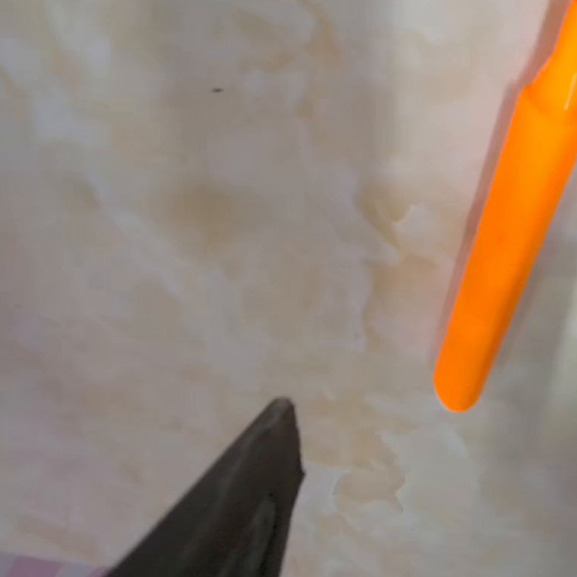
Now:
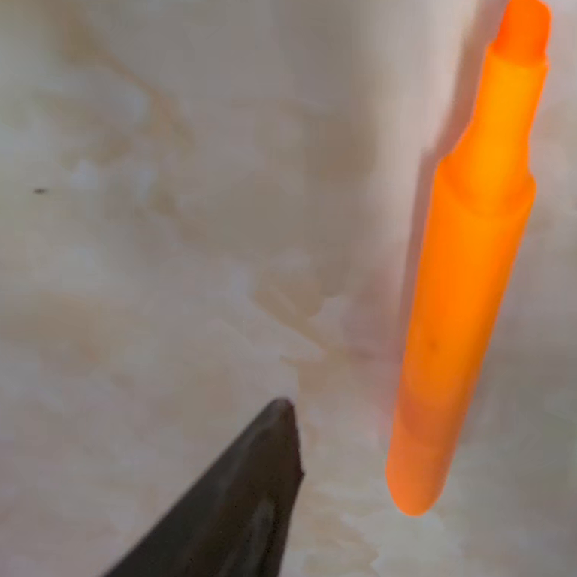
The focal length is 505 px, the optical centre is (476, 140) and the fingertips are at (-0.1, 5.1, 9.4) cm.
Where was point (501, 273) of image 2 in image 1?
[563, 172]
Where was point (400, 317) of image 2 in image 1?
[466, 229]
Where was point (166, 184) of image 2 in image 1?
[310, 93]
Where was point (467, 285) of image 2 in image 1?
[535, 181]
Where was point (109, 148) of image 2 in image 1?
[276, 60]
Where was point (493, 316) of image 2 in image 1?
[552, 210]
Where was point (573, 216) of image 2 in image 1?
out of view
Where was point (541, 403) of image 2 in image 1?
[572, 324]
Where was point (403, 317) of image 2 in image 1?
[469, 227]
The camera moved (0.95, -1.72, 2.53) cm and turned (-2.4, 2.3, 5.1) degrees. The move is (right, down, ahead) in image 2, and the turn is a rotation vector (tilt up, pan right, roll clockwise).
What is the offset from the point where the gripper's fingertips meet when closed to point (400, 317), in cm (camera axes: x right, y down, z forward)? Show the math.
Same point in image 1: (466, 229)
Lens distortion: small
Without the rotation = (466, 229) rotated by (2.4, -2.3, -5.1) degrees = (453, 209)
Parallax in y = 209 - 317 = -108 px
Pixels from centre = 209 - 140 = 69 px
Depth = (focal length * move down - pixels from centre * move ahead) / parallax = (505 * (-1.72) - 69 * 2.53) / (-108) = (-868.6 - 174.57) / (-108) = -1043.17 / (-108) = 9.7 cm
Right of the camera ≈ -1.4 cm
Down from the camera ≈ 3.2 cm
From the fingertips = (right, down, depth) - fingertips = (-1.4, 3.2, 9.7) - (-0.1, 5.1, 9.4) = (-1.3, -1.9, 0.3) cm
Between the fingers? maybe
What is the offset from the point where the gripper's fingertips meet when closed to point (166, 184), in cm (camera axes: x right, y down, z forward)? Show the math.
Same point in image 1: (310, 93)
Lens distortion: small
Without the rotation = (310, 93) rotated by (2.4, -2.3, -5.1) degrees = (282, 87)
Parallax in x = 282 - 166 = 116 px
Pixels from centre = 282 - 476 = -194 px
Depth = (focal length * move right - pixels from centre * move ahead) / parallax = (505 * 0.95 - (-194) * 2.53) / 116 = (479.75 - (-490.82)) / 116 = 970.57 / 116 = 8.4 cm
Right of the camera = (x - centre x) * depth / focal length = (166 - 476) * 8.4 / 505 = -5.2 cm
Down from the camera = (y - centre y) * depth / focal length = (184 - 140) * 8.4 / 505 = 0.7 cm
From the fingertips = (right, down, depth) - fingertips = (-5.2, 0.7, 8.4) - (-0.1, 5.1, 9.4) = (-5.1, -4.4, -1.0) cm
Between the fingers? no
